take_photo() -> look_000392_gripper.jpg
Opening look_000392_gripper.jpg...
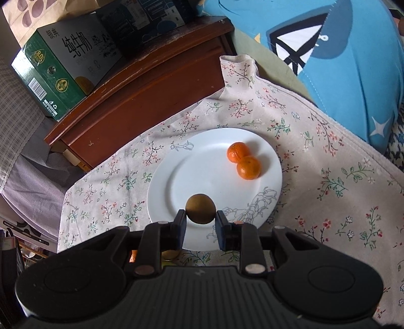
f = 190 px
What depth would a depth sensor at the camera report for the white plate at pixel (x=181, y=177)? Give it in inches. 12.0 inches
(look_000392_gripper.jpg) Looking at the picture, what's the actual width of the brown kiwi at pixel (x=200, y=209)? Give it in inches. 0.9 inches
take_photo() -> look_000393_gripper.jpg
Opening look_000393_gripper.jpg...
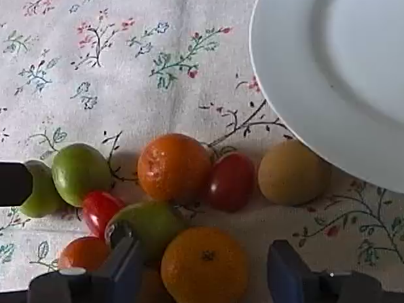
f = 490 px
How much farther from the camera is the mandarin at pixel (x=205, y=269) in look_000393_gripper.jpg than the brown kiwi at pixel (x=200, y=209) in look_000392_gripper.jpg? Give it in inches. 1.3 inches
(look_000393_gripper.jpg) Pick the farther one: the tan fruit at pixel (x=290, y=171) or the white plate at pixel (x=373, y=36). the white plate
